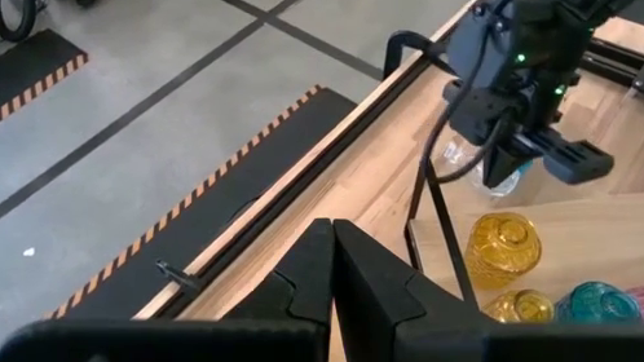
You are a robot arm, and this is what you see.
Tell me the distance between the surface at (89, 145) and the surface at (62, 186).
approximately 0.23 metres
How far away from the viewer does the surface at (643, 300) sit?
approximately 0.45 metres
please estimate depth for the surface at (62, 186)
approximately 1.73 metres
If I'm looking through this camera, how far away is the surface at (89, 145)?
approximately 1.86 metres
